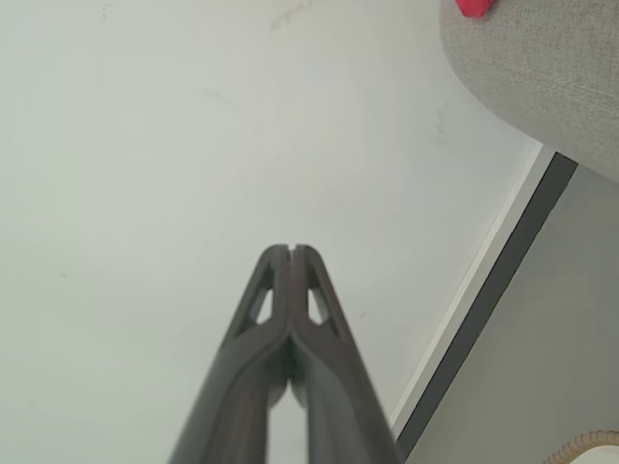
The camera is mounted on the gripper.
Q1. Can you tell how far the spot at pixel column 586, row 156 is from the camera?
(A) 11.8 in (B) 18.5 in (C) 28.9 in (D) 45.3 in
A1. (A) 11.8 in

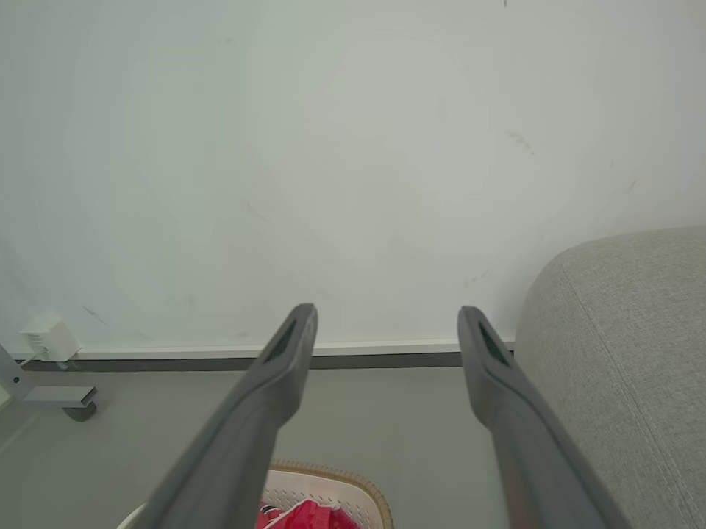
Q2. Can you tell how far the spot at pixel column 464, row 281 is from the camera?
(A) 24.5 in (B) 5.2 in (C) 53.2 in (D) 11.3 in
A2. (A) 24.5 in

